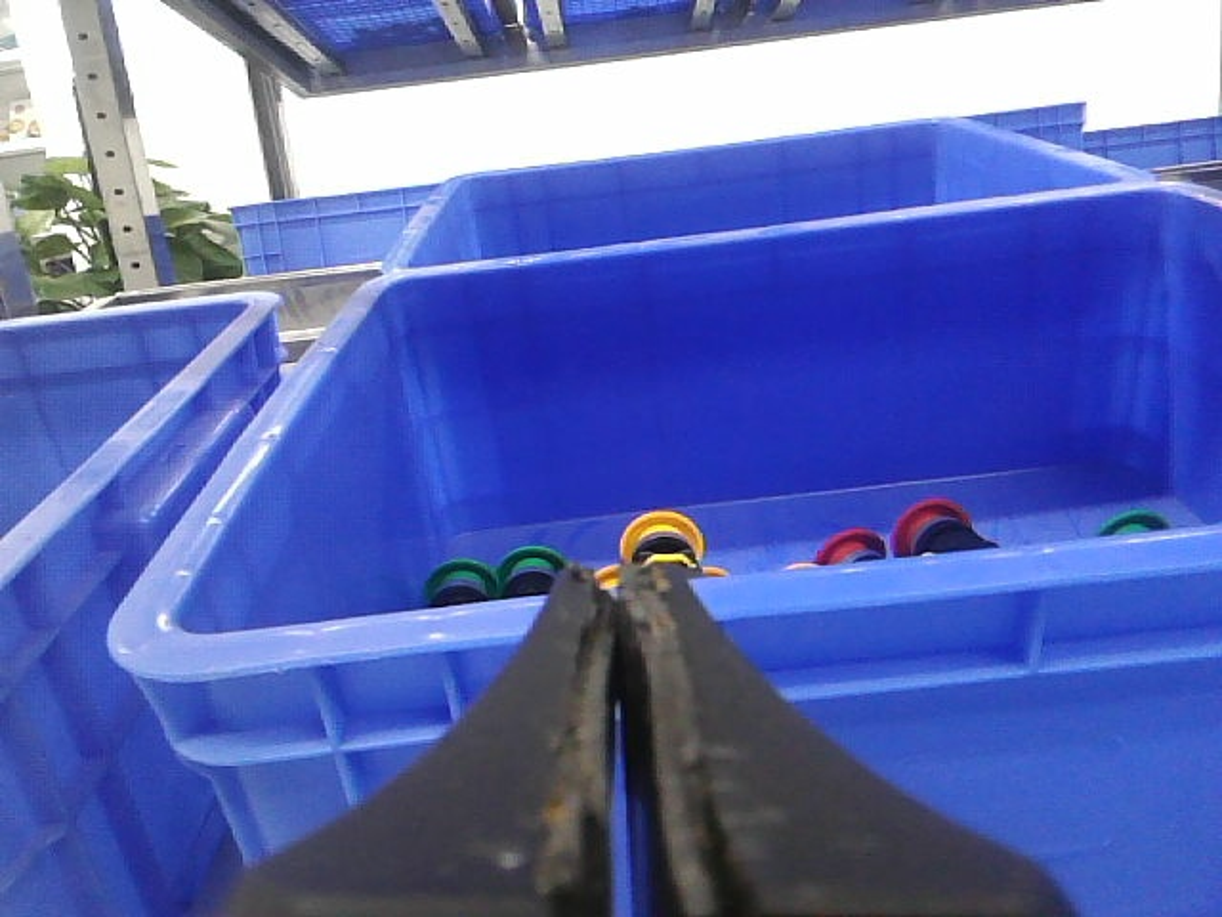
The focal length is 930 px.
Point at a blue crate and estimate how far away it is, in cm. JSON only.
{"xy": [923, 163], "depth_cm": 79.6}
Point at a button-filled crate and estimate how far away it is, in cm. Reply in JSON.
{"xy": [787, 383], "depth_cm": 52.1}
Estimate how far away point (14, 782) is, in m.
0.257
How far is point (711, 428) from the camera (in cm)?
53.1
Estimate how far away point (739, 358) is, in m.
0.514
